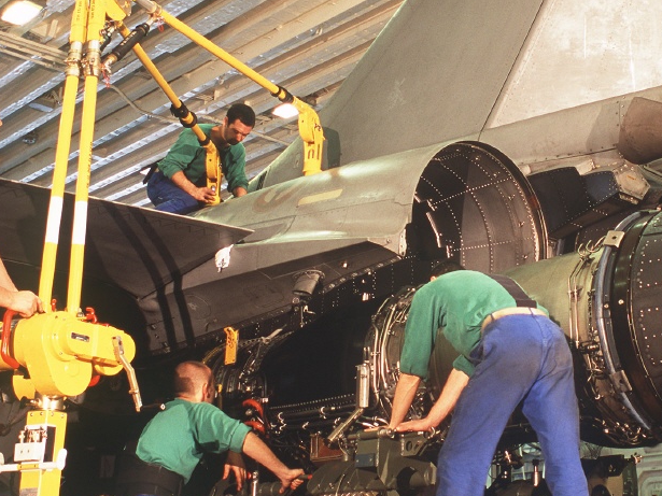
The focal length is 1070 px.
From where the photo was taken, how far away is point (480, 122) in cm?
550

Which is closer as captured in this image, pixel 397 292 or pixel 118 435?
pixel 397 292

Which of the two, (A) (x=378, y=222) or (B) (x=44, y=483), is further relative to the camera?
(A) (x=378, y=222)

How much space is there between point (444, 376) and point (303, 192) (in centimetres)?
135

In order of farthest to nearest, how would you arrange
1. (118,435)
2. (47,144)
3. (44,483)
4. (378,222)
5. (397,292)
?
1. (47,144)
2. (118,435)
3. (397,292)
4. (378,222)
5. (44,483)

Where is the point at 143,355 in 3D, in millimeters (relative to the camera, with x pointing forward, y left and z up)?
(6877, 1148, -666)

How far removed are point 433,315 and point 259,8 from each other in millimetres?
6572

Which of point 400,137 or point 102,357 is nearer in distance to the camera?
point 102,357

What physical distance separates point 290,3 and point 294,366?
5037 millimetres

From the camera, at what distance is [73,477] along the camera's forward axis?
7.29 meters

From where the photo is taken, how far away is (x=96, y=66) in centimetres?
498

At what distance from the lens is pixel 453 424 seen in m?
4.42

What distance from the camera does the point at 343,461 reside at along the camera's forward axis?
564cm

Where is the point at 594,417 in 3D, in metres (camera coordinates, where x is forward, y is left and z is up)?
(5.04, -1.27, -0.82)

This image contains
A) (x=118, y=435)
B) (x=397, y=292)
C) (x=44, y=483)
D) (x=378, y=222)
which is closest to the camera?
(x=44, y=483)

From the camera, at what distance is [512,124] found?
538 cm

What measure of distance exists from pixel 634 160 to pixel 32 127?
32.0 feet

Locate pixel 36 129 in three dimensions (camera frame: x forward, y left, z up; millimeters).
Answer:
(13556, 3562, 1456)

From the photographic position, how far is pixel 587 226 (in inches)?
218

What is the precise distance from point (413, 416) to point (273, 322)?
113 cm

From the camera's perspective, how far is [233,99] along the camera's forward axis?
1238 cm

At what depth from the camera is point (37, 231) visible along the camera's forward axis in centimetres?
633

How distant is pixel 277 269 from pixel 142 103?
7612 millimetres
